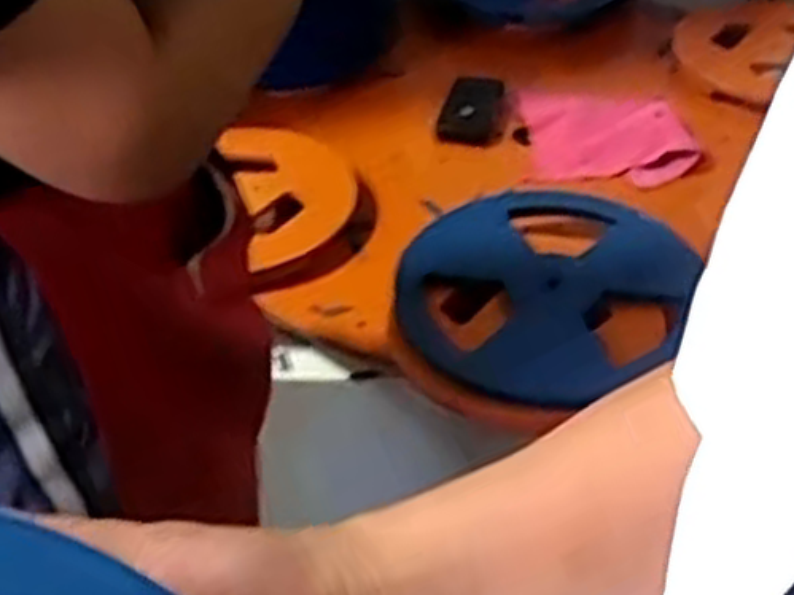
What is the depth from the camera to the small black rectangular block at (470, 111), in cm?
150.1
